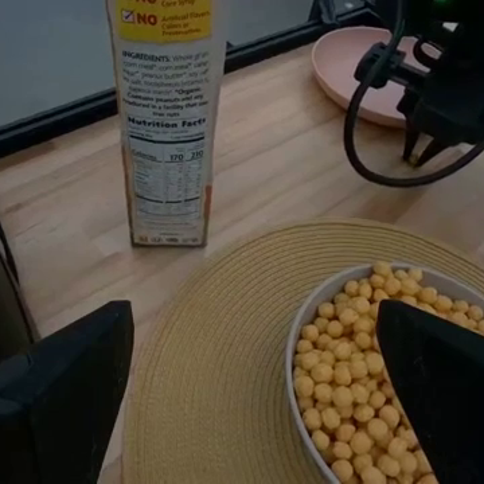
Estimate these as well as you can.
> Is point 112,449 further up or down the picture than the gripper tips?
down
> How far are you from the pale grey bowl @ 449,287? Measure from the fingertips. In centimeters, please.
24
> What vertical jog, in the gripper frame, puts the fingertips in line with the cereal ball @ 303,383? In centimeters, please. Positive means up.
-10
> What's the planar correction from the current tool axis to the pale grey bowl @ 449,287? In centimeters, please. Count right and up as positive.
15, -7
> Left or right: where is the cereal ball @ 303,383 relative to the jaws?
right
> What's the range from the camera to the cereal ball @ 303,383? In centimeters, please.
25
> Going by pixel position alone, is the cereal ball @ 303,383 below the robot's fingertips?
yes
